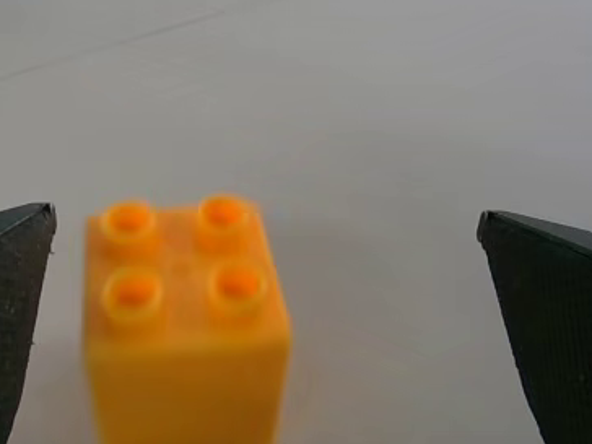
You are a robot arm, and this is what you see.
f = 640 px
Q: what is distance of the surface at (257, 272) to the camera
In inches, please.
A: Roughly 4.2 in
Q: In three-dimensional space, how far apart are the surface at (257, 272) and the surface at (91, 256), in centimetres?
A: Roughly 3.0 cm
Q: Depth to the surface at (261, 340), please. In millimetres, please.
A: Roughly 101 mm
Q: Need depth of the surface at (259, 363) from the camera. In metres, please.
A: Roughly 0.104 m
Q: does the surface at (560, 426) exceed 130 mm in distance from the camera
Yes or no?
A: No
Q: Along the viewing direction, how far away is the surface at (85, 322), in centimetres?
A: Roughly 10.1 cm
